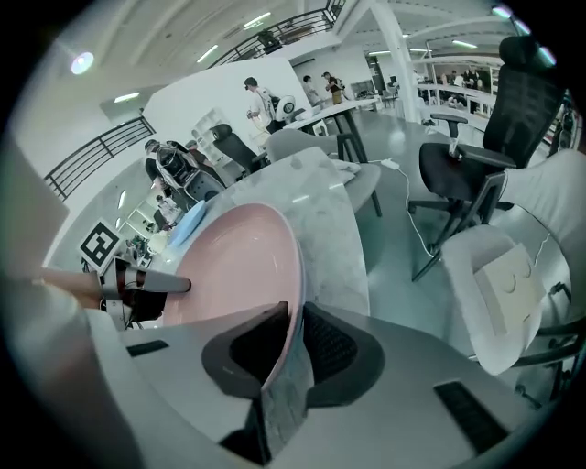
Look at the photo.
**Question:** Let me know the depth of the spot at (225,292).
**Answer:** 156 millimeters

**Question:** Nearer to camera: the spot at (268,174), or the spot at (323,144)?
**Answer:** the spot at (268,174)

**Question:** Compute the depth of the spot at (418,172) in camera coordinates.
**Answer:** 1054 millimeters

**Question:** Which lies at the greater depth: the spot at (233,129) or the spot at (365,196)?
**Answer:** the spot at (233,129)

